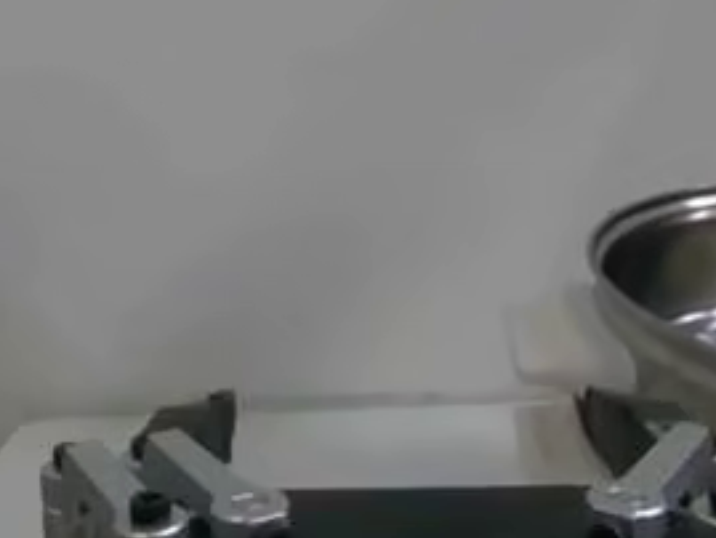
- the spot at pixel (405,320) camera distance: 27.8 inches
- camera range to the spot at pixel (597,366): 13.4 inches
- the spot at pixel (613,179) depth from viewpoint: 26.2 inches
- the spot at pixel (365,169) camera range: 26.1 inches
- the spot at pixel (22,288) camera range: 27.4 inches
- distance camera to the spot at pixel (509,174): 26.1 inches
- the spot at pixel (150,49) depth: 24.9 inches
